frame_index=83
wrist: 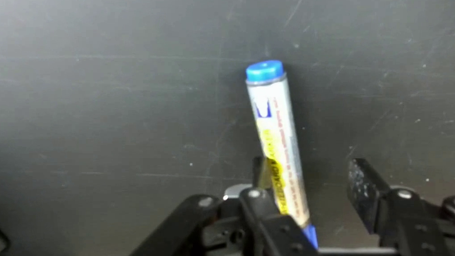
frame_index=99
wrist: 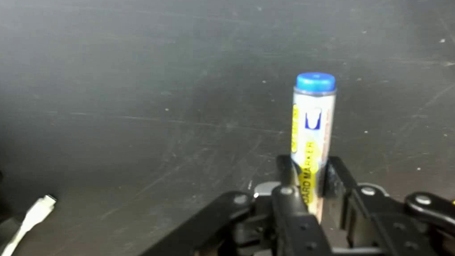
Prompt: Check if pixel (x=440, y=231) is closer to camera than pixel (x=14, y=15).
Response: yes

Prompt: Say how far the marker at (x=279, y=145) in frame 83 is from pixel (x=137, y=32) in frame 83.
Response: approx. 0.085 metres

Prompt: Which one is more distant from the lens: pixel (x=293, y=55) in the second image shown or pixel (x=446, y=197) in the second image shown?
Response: pixel (x=446, y=197) in the second image shown

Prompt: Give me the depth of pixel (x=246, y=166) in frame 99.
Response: approx. 0.237 metres

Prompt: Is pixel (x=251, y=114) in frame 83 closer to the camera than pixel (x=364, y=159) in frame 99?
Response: yes

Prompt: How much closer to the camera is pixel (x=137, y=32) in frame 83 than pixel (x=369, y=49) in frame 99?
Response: 0.040 metres

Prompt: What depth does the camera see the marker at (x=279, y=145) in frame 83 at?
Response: approx. 0.160 metres

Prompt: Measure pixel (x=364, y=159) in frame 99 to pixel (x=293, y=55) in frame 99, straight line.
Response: approx. 0.096 metres

